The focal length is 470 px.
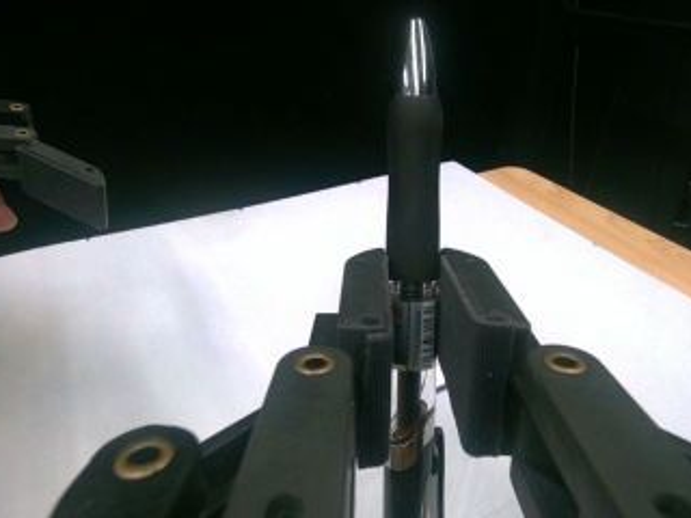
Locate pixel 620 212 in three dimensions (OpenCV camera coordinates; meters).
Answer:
(0.867, -0.147, 1.440)

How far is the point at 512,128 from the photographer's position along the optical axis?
1295 mm

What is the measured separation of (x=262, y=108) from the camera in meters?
0.812

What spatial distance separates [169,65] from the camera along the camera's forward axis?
71.3cm

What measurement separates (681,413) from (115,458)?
11.47 inches

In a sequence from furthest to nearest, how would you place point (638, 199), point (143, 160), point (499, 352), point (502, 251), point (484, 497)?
1. point (638, 199)
2. point (143, 160)
3. point (502, 251)
4. point (484, 497)
5. point (499, 352)

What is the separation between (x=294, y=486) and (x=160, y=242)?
37.8 centimetres

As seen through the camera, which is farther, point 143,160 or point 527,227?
point 143,160

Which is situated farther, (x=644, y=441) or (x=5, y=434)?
(x=5, y=434)

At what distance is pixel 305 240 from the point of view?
1.302ft

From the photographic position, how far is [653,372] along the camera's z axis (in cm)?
27.3

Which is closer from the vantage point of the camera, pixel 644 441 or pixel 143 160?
pixel 644 441

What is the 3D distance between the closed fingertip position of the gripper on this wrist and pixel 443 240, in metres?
0.295

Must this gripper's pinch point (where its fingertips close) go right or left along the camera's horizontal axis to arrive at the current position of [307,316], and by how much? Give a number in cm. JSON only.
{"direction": "left", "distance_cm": 3.8}

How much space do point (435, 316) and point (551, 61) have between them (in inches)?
53.35

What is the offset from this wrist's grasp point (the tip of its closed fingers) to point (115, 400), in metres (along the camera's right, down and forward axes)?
(-0.138, 0.071, 0.148)

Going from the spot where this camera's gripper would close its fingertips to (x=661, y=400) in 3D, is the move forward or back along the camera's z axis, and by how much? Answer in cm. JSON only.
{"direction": "forward", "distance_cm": 14.3}

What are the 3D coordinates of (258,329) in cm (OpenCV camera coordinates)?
(-5.6, 4.6, 30.7)

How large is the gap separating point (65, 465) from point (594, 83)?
4.928 ft

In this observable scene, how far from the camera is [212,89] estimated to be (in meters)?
0.758

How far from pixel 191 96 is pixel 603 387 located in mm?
788

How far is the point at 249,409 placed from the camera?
0.836 feet

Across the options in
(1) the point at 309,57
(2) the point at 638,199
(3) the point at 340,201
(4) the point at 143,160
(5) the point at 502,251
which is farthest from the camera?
(2) the point at 638,199

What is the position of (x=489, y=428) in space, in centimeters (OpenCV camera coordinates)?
(2.3, 2.8, 7.6)

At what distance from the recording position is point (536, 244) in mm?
392

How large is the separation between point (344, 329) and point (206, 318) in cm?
26.1

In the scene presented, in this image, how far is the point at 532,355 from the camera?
0.229 ft
